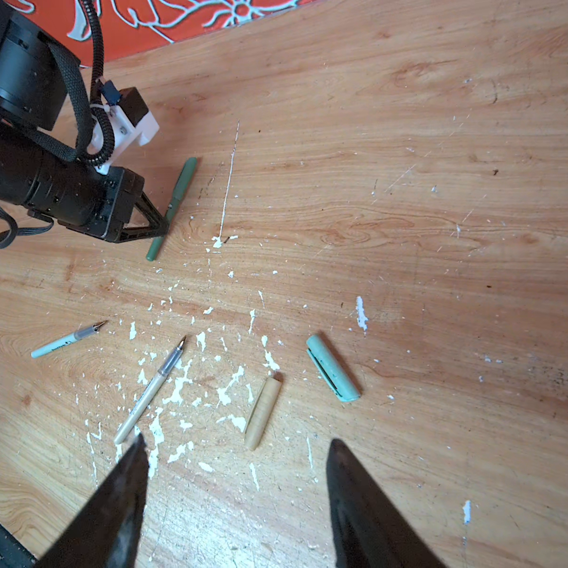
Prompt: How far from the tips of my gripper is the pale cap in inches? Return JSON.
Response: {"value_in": 7.3}

